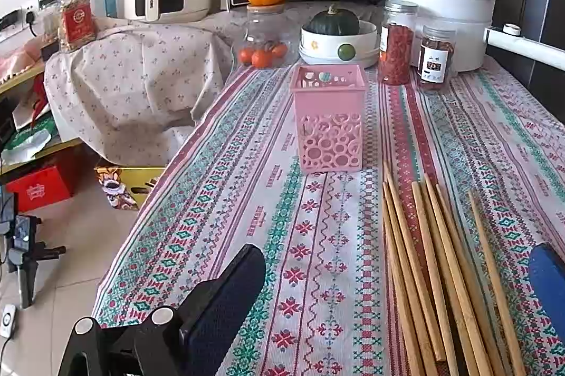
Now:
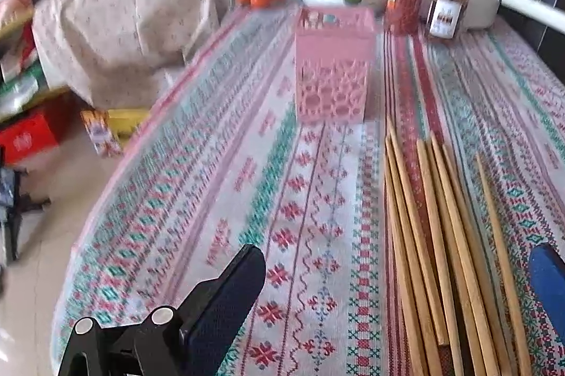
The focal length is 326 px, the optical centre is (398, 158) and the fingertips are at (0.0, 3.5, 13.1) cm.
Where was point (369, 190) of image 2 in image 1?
[369, 230]
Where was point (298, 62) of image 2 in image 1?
[298, 118]
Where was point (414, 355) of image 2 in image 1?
[414, 371]
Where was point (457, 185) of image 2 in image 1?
[450, 220]
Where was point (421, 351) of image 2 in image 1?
[420, 367]
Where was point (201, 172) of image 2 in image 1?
[216, 220]
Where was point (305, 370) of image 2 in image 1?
out of view
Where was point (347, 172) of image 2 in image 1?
[349, 215]
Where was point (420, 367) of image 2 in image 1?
out of view
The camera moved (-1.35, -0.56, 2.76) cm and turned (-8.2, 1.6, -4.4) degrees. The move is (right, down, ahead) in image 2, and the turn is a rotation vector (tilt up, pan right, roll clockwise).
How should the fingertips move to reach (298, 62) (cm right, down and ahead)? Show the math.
In image 1: (298, 118)
Lens distortion: small
With the camera's turn undone = (298, 118) rotated by (8.2, -1.6, 4.4) degrees = (290, 61)
Disparity in x = 290 - 298 = -8 px, too small to triangulate
Depth by eye ≈ 26.8 cm
Right of the camera ≈ -8.8 cm
Down from the camera ≈ -8.4 cm
Offset = (right, down, depth) - fingertips = (-8.8, -8.4, 26.8) - (0.0, 3.5, 13.1) = (-8.8, -11.9, 13.7) cm
Would closing now pinch that exact spot? no
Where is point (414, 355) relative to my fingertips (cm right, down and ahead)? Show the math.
In image 1: (414, 371)
Lens distortion: too large to triangulate
Depth by eye ≈ 16.0 cm
Right of the camera ≈ 0.9 cm
Down from the camera ≈ 11.2 cm
Offset = (right, down, depth) - fingertips = (0.9, 11.2, 16.0) - (0.0, 3.5, 13.1) = (0.9, 7.7, 2.9) cm
Would closing now pinch that exact spot? no
